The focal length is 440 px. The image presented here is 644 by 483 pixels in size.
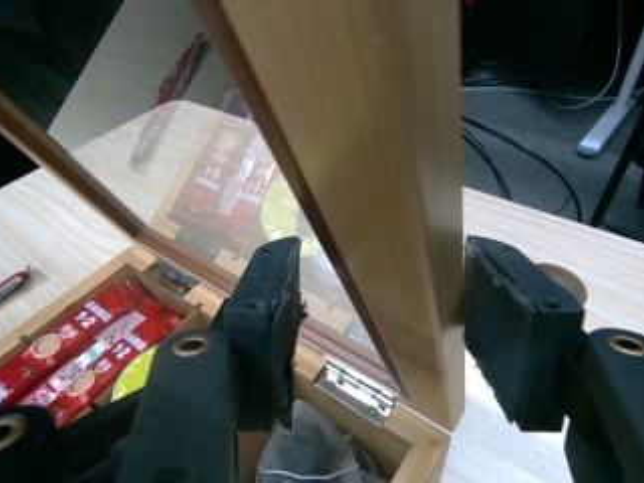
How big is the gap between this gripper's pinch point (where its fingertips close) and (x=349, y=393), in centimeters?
11.2

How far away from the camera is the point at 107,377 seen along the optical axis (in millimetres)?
221

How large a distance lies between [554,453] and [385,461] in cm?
10.8

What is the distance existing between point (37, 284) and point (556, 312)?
429 millimetres

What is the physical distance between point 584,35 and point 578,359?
1.728m

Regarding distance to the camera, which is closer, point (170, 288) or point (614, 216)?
point (170, 288)

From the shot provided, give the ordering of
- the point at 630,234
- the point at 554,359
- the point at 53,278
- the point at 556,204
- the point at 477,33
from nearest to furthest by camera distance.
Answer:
the point at 554,359, the point at 53,278, the point at 630,234, the point at 556,204, the point at 477,33

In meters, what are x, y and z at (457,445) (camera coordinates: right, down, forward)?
(0.080, 0.119, 0.251)

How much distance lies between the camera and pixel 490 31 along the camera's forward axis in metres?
1.863

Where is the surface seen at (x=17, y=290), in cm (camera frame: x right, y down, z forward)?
(-26.0, 4.2, 38.6)

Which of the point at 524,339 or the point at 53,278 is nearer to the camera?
the point at 524,339

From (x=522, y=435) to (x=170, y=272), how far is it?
233mm

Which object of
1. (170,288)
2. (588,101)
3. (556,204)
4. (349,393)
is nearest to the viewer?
(349,393)

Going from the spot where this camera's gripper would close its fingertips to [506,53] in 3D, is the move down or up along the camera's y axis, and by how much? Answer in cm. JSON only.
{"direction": "up", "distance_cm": 80.9}

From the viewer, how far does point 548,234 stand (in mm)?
366

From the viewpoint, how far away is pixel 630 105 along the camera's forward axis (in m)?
1.654

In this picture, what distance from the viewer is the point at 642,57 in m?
1.484

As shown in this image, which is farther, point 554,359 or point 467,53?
point 467,53

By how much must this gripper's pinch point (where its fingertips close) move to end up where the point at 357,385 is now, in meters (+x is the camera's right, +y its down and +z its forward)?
(0.002, 0.061, 0.094)

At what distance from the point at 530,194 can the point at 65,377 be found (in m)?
1.411

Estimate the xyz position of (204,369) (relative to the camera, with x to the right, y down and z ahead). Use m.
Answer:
(-0.016, 0.018, 0.062)

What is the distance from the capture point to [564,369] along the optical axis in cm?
6.6

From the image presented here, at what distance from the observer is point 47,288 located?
1.255 feet

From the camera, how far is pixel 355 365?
0.696 ft

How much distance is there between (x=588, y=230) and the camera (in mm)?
364

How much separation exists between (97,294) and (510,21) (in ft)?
6.332

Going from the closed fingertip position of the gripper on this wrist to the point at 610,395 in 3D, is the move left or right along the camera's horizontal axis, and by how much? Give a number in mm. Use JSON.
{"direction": "right", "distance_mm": 23}
